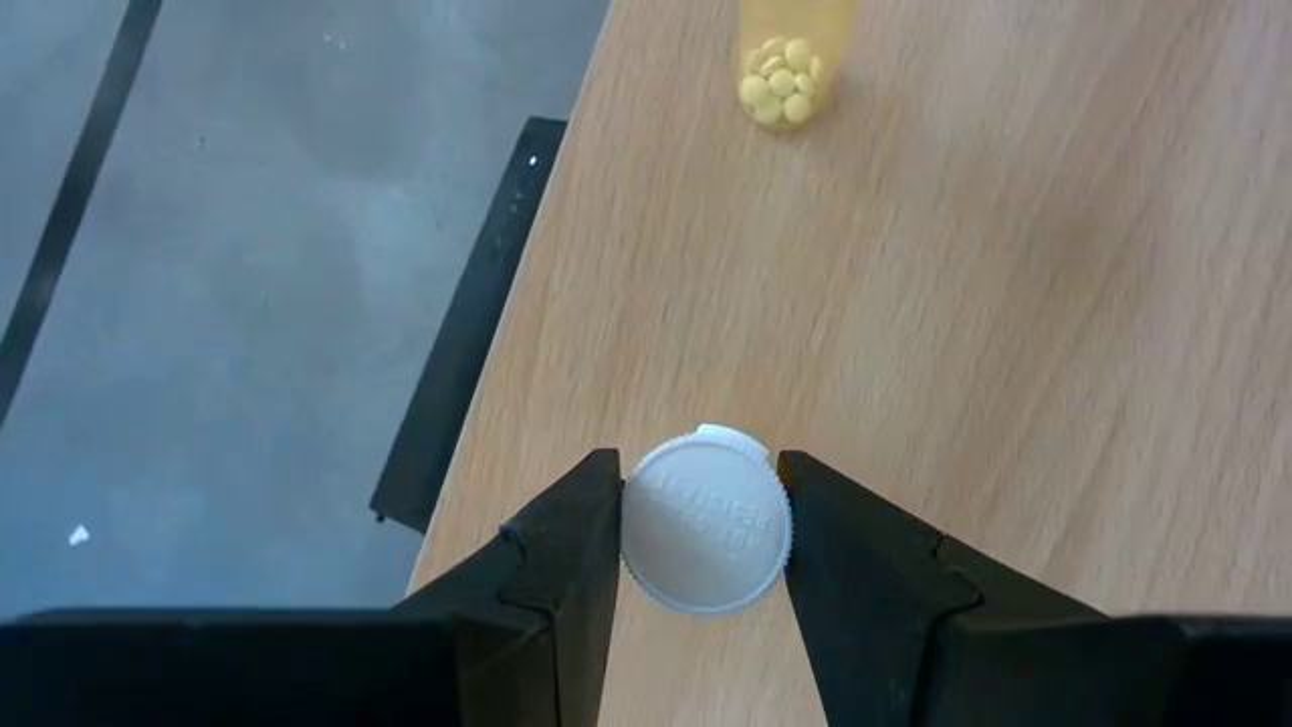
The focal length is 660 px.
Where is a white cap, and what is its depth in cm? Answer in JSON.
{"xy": [707, 503], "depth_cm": 9.3}
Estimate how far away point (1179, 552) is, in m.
0.140
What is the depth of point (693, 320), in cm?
15.5
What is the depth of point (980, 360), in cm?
14.7
